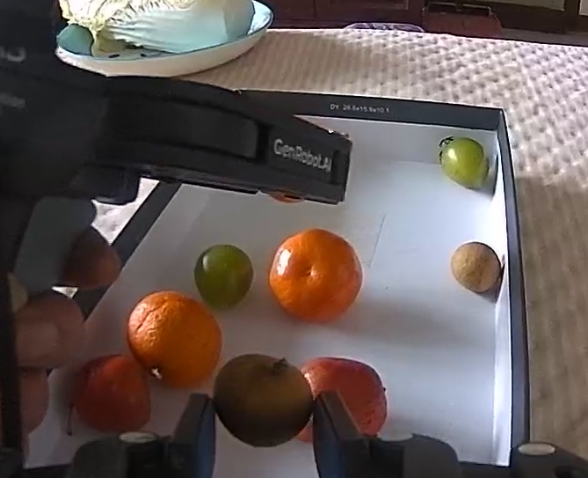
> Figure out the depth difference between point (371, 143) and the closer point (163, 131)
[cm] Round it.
26 cm
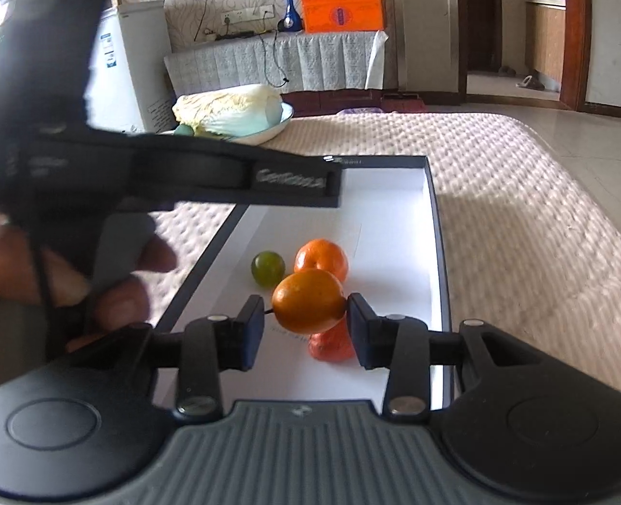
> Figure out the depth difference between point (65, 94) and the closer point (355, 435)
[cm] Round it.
2 cm
